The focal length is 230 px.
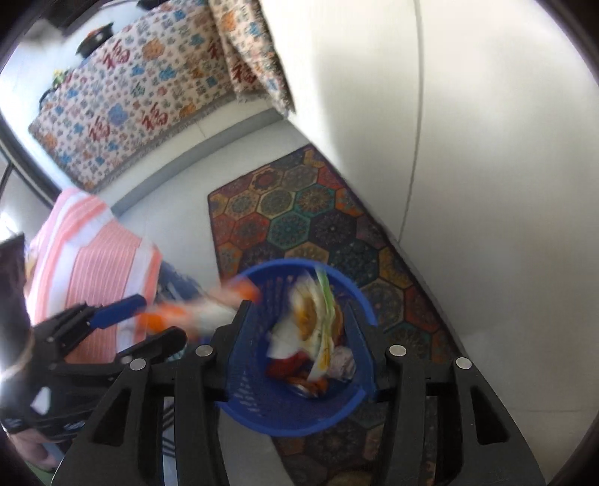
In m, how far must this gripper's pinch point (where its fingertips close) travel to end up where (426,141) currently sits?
0.243

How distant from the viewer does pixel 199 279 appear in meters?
0.660

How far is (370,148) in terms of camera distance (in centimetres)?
36.7

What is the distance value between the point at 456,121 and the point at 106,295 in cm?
44.1

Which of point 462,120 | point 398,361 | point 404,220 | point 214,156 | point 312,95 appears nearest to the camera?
point 398,361

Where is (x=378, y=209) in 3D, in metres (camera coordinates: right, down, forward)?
(0.183, -0.085, 0.480)

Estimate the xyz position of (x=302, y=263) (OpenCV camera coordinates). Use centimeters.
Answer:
(0.8, 2.1, 32.2)

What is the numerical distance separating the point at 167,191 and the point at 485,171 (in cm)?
116.0

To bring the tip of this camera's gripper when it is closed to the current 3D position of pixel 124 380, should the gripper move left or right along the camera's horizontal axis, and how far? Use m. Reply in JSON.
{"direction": "left", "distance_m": 0.058}

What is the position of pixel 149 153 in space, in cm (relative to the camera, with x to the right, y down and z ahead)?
(-66.7, -43.2, 82.1)

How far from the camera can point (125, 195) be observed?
0.909 meters

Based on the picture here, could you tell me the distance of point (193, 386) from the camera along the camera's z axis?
54mm

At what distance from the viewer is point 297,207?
70.4 centimetres

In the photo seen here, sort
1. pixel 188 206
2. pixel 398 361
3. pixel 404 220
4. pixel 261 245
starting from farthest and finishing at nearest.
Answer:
1. pixel 188 206
2. pixel 261 245
3. pixel 404 220
4. pixel 398 361

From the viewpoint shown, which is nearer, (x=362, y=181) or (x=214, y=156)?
(x=362, y=181)

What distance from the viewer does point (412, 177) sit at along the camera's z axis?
0.294 metres

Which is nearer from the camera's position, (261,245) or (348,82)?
(348,82)

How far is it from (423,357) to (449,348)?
0.217ft

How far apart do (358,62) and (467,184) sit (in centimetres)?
22.4

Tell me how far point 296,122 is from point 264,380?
791mm

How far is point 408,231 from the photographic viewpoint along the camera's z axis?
1.265ft

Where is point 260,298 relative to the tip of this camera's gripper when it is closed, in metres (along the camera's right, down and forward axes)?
(-0.064, 0.052, 0.262)

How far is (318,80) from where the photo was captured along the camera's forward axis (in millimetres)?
392

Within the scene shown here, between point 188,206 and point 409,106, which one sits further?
point 188,206

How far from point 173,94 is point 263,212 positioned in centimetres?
63.5

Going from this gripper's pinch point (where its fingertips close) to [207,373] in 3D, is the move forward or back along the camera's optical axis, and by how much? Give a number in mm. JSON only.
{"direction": "back", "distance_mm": 65}

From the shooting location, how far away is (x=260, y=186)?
0.797 m
